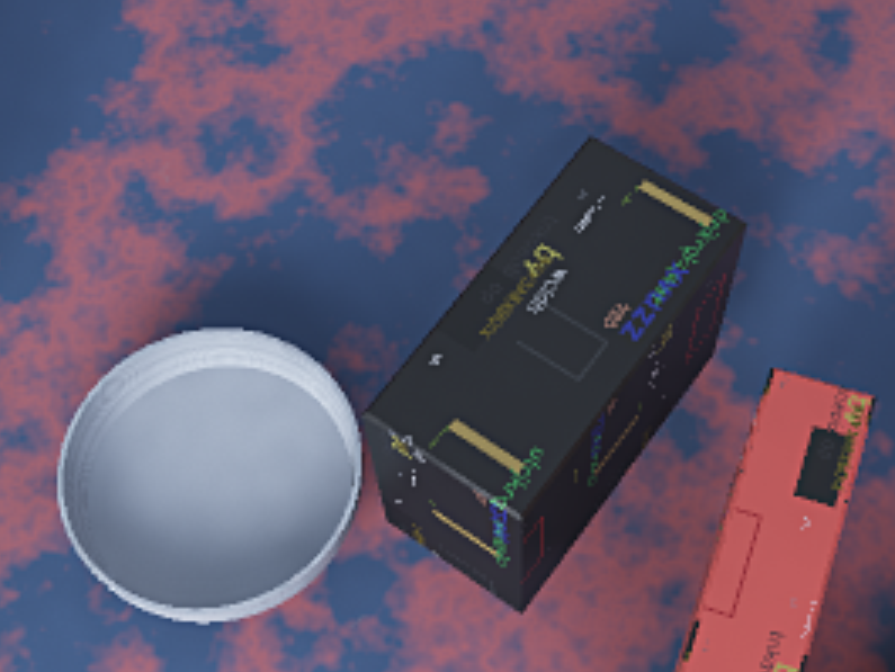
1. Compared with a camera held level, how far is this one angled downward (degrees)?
63°
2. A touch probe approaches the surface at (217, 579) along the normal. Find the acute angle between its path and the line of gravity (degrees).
0°
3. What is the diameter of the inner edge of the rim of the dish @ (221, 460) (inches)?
2.5 in
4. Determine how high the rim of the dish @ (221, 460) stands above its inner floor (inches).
0.5 in
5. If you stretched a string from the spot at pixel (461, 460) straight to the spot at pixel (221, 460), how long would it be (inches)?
3.3 in
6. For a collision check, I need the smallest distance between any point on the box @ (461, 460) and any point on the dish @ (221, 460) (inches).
0.2 in
